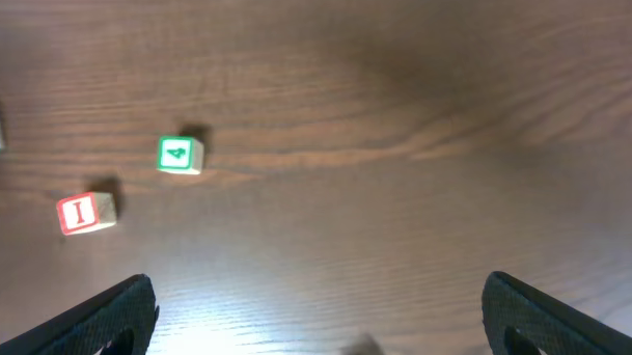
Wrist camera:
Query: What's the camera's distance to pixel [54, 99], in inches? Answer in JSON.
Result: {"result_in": 12.8}
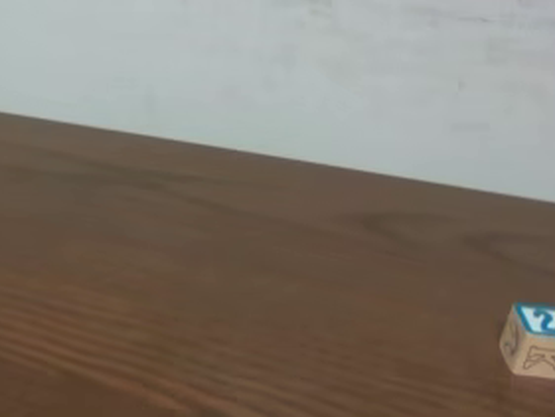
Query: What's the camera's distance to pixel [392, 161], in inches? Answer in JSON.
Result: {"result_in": 25.5}
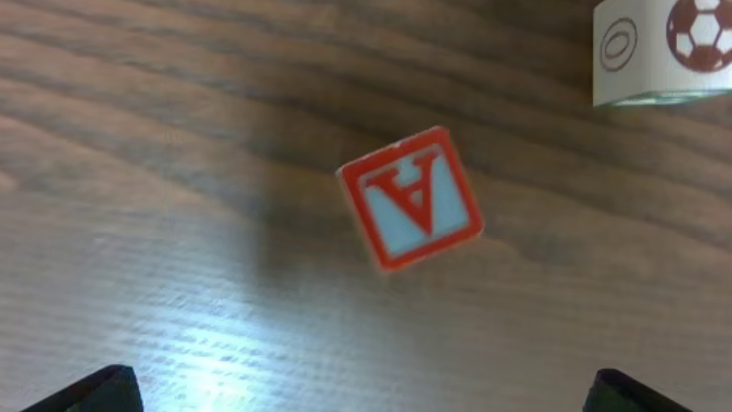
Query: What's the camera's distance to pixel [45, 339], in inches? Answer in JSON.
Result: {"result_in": 6.0}
